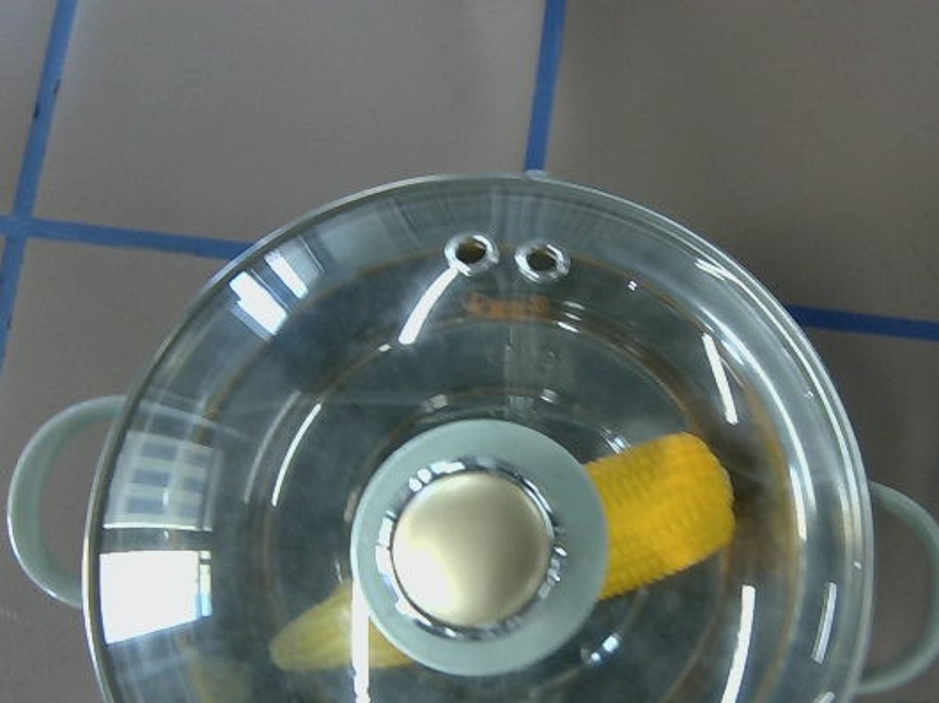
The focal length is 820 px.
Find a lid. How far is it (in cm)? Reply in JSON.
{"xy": [486, 468], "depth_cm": 19.7}
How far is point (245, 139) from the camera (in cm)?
40.3
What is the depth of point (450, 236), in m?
0.28
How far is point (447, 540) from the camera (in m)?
0.19
